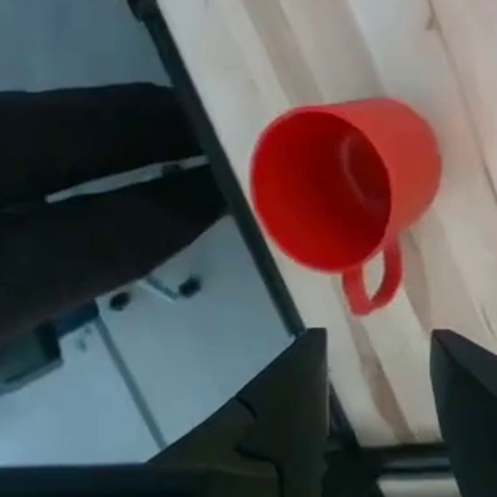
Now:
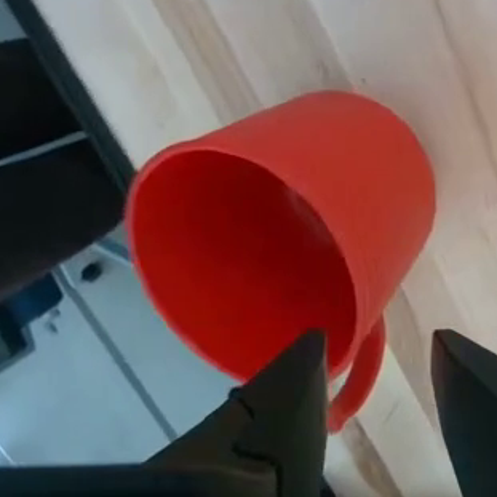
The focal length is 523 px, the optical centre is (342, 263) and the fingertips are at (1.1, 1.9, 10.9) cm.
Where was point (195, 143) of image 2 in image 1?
[307, 107]
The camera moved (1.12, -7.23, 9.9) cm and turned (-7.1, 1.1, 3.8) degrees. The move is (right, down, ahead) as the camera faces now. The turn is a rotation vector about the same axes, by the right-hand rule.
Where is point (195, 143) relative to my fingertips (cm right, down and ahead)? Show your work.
Same point in image 1: (307, 107)
Lens distortion: small
Without the rotation = (307, 107) rotated by (7.1, -1.1, -3.8) degrees = (282, 36)
Shift in y = 36 − 143 = -107 px
Pixels from centre = 36 − 263 = -227 px
Depth = (focal length × move down − pixels from centre × move ahead) ÷ shift = (523 × (-7.23) − (-227) × 9.9) ÷ (-107) = (-3781.29 − (-2247.3)) ÷ (-107) = -1533.99 ÷ (-107) = 14.3 cm
Right of the camera = (x − centre x) × depth ÷ focal length = (195 − 342) × 14.3 ÷ 523 = -4.0 cm
Down from the camera = (y − centre y) × depth ÷ focal length = (143 − 263) × 14.3 ÷ 523 = -3.3 cm
From the fingertips = (right, down, depth) − fingertips = (-4.0, -3.3, 14.3) − (1.1, 1.9, 10.9) = (-5.1, -5.2, 3.4) cm
Between the fingers? no
